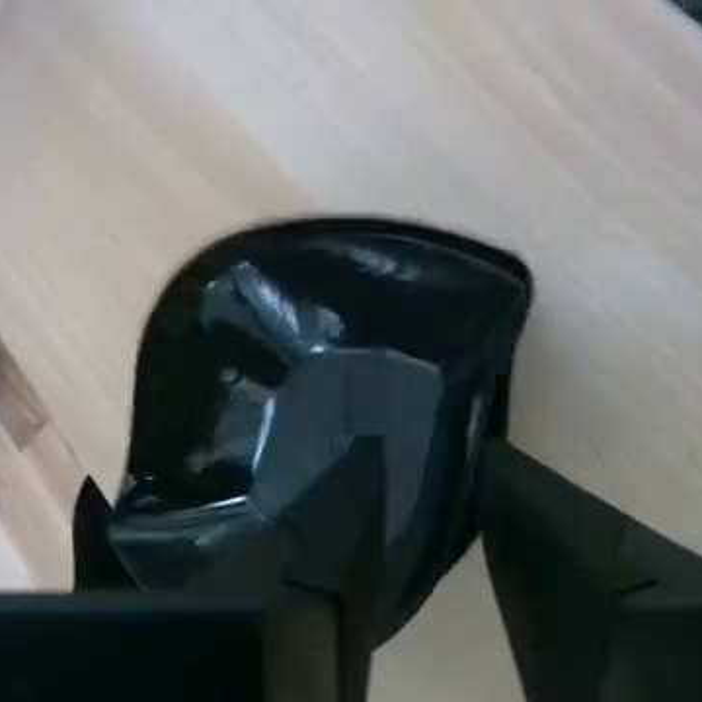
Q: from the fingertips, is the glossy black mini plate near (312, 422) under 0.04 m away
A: Yep
